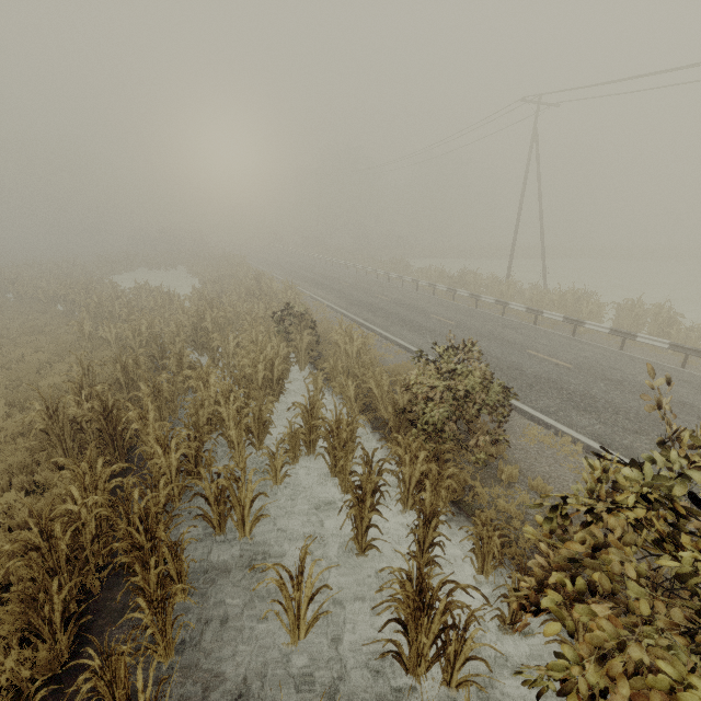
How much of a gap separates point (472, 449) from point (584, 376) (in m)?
5.87

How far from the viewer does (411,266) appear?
107 ft

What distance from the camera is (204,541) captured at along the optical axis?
613 cm

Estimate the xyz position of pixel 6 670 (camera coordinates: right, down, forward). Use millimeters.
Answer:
(-3874, 3603, 3941)

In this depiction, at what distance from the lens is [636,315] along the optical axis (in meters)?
15.8

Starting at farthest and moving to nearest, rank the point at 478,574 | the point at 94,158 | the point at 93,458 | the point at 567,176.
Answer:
the point at 94,158 > the point at 567,176 > the point at 93,458 > the point at 478,574

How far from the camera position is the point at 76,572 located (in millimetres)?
4875

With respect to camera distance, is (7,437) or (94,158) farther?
(94,158)

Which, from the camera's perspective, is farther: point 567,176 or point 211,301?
point 567,176

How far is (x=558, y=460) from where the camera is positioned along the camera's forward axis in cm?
778

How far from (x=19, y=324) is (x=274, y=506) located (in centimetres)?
1792

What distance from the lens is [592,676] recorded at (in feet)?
8.98

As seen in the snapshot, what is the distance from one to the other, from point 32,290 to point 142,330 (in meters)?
14.8

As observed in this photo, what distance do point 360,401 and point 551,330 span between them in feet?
39.6

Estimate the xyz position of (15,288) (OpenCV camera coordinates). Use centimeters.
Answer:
(-2038, -377, 2134)

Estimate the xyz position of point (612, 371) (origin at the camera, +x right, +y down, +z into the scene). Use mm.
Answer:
(8730, 711, 11664)

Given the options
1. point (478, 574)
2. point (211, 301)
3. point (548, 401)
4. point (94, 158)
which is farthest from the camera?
point (94, 158)

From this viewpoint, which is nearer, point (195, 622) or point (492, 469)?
point (195, 622)

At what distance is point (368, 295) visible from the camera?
916 inches

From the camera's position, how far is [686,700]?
2.30 m

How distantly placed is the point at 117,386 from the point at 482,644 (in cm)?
987
